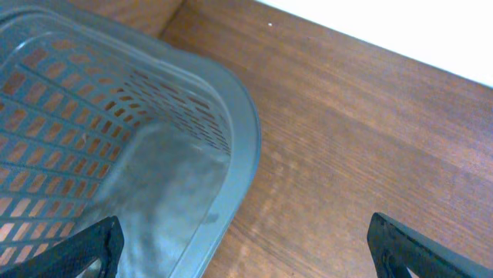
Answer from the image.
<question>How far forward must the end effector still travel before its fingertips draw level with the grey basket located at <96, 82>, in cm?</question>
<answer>27.5 cm</answer>
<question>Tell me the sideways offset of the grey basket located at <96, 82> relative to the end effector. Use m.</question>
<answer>left 0.212 m</answer>
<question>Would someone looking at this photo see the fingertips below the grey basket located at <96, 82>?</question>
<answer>yes</answer>
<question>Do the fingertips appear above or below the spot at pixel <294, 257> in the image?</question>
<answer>above</answer>
